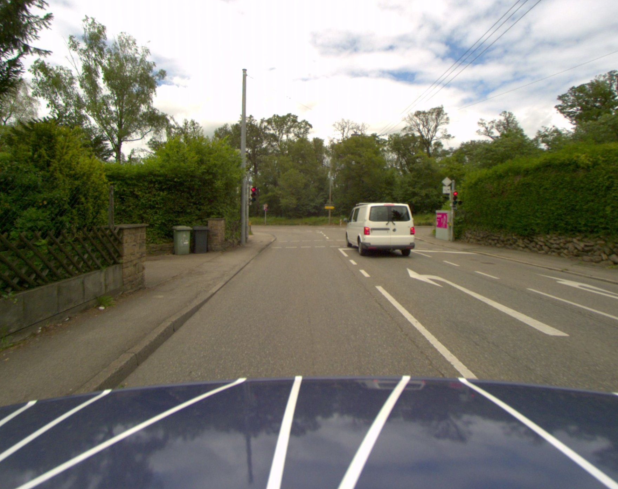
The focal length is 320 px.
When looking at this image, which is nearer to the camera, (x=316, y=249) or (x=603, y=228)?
(x=603, y=228)

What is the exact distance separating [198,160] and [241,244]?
4.72 meters

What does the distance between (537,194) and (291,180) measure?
144 ft

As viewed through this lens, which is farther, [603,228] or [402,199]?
[402,199]

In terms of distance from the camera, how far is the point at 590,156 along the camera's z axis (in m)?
10.3

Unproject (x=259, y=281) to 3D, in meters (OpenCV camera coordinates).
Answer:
(-1.30, 0.92, 8.25)

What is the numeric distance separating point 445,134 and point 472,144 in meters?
11.8

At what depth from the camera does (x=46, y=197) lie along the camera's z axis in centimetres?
469

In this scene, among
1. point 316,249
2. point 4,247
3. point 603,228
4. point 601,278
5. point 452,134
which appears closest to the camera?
point 4,247

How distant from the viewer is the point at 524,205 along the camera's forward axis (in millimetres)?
13321

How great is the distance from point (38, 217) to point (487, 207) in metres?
17.1

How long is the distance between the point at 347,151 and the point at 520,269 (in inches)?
1518

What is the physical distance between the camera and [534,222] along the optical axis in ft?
42.7

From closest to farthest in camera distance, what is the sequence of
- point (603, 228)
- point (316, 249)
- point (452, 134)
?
point (603, 228) < point (316, 249) < point (452, 134)

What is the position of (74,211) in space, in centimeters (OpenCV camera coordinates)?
(-408, -58, 537)

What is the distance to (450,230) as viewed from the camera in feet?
66.1

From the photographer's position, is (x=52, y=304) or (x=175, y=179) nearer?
(x=52, y=304)

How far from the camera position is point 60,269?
164 inches

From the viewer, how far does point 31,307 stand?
3.70m

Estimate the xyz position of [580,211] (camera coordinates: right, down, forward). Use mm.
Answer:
(8949, -1121, 10774)

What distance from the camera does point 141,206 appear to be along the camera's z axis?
11047 millimetres

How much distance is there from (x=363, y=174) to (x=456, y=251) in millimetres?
33349

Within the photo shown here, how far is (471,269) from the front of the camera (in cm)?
989
